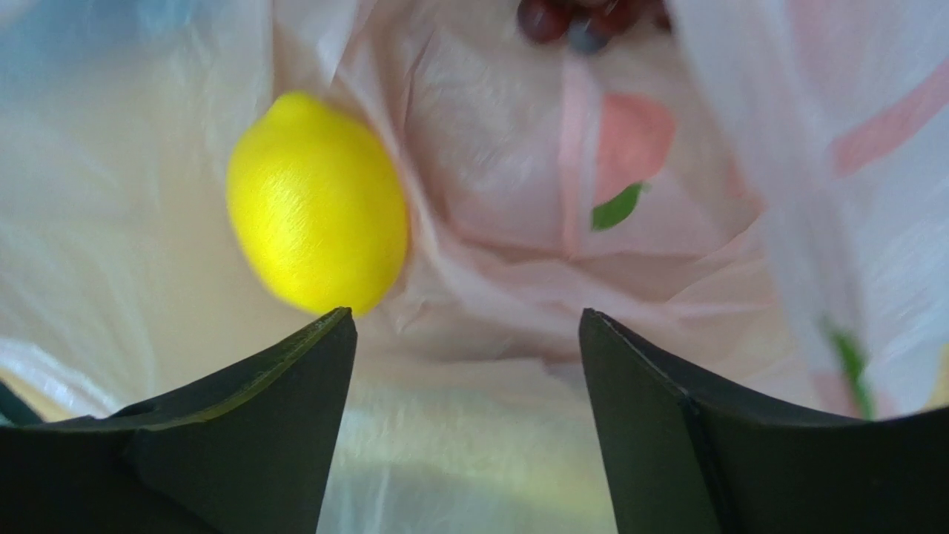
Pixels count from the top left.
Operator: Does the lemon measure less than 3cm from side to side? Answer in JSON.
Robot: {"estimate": false}
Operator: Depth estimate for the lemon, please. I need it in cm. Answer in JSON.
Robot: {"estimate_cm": 16.1}
